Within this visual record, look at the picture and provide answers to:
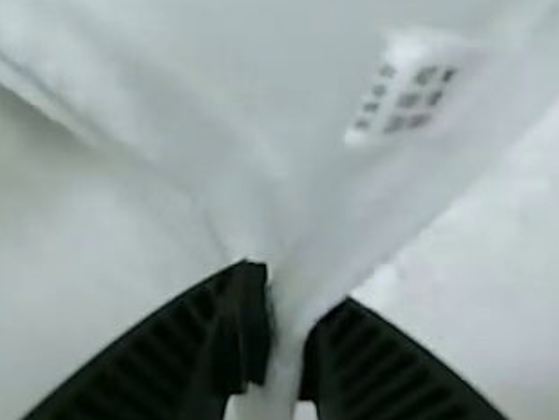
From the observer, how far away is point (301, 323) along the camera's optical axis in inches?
5.11

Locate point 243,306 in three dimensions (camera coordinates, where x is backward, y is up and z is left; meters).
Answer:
(-0.124, -0.015, 0.005)

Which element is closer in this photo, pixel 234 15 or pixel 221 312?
pixel 221 312

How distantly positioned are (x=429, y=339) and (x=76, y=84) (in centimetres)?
11.6

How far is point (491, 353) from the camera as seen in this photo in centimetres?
23.0

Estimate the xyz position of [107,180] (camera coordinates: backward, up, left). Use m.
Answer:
(-0.198, 0.007, 0.041)

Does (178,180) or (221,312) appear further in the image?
(178,180)

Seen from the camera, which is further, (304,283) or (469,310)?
(469,310)

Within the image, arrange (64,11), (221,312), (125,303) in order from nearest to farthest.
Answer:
(221,312) → (64,11) → (125,303)

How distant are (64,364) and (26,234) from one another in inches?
1.62

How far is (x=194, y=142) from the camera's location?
192mm

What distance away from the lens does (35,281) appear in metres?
0.212

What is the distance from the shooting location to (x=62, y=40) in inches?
7.09

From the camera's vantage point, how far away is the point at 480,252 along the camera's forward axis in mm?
213

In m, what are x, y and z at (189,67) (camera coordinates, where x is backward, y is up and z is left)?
(-0.185, 0.032, 0.020)

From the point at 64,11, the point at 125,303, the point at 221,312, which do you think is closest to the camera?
the point at 221,312

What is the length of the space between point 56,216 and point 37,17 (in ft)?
0.163

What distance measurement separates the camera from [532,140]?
197 millimetres

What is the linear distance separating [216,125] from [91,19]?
0.036 meters

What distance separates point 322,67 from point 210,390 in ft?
0.312

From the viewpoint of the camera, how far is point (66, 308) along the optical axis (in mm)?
216

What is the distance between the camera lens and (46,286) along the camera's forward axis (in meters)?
0.213

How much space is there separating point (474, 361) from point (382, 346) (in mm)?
127
